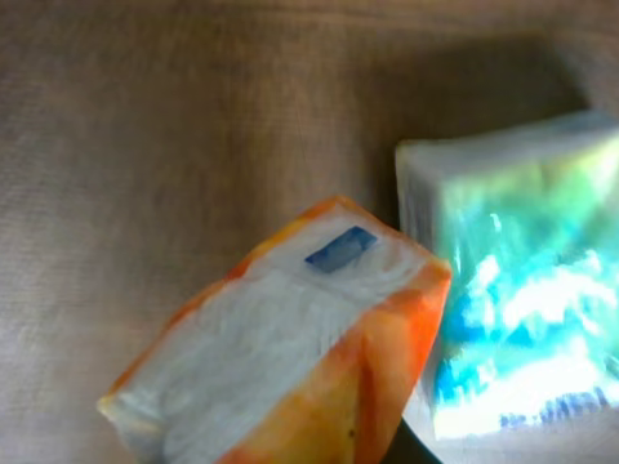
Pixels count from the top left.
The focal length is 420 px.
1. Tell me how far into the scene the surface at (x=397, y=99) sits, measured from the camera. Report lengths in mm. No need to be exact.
Looking through the camera, the surface at (x=397, y=99) is about 102 millimeters away.
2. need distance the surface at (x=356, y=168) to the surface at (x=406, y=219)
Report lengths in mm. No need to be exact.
The Euclidean distance from the surface at (x=356, y=168) to the surface at (x=406, y=219) measures 18 millimeters.
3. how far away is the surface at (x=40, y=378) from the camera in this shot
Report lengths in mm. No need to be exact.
Along the camera's viewing axis, the surface at (x=40, y=378) is 126 millimeters out.
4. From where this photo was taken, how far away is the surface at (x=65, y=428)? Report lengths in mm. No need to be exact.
In this image, the depth of the surface at (x=65, y=428) is roughly 136 millimeters.
